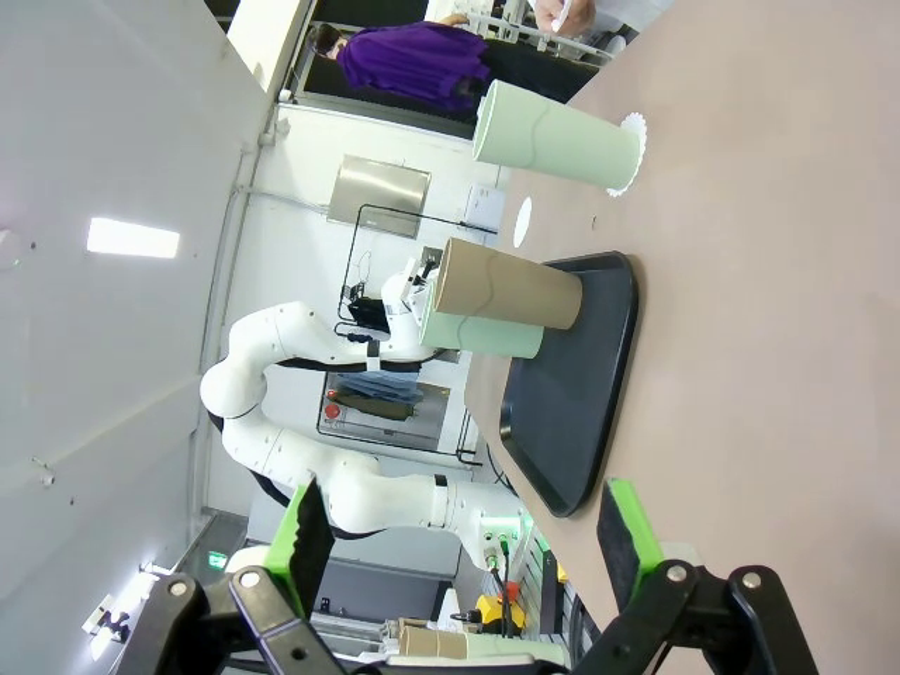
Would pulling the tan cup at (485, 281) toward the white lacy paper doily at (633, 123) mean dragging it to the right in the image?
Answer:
yes
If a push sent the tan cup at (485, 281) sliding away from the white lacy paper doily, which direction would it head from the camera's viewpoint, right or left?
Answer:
left
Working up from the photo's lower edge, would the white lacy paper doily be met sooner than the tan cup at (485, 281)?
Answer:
no
